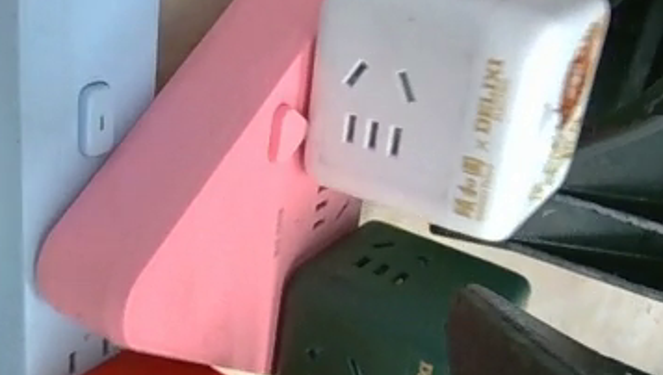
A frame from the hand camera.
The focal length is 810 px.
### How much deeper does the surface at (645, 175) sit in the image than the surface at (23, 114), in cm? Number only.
7.8

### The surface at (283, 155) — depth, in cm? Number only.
21.2

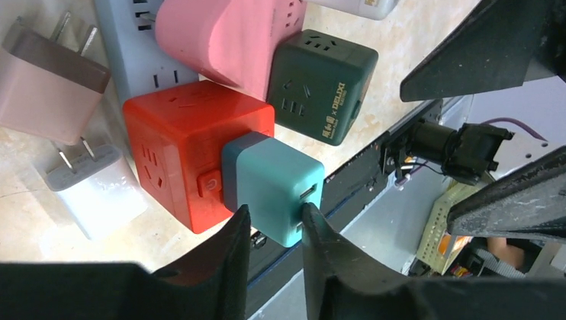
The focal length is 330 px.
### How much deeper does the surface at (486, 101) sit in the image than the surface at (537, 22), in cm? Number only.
61.6

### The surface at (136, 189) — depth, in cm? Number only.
20.3

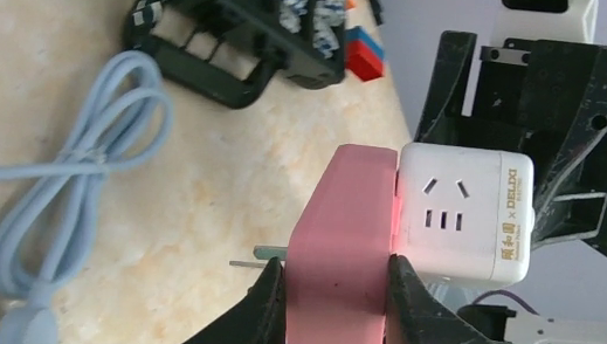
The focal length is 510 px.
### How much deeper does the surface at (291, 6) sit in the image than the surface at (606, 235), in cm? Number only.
12.4

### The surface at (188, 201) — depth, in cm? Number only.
41.0

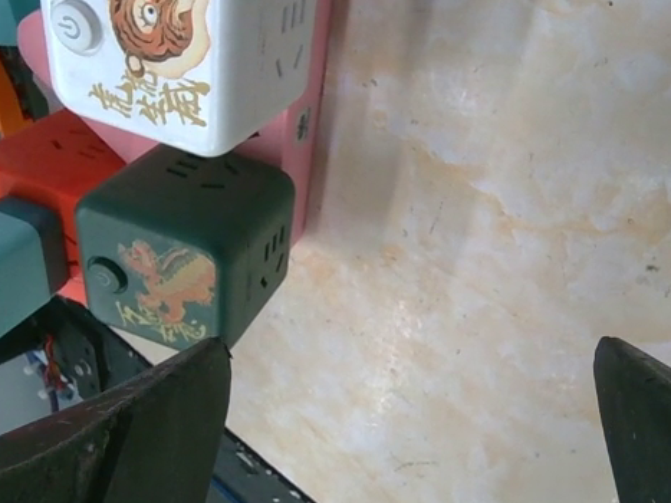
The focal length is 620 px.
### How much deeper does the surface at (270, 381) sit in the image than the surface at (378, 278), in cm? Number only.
9.8

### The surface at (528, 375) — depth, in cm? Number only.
24.0

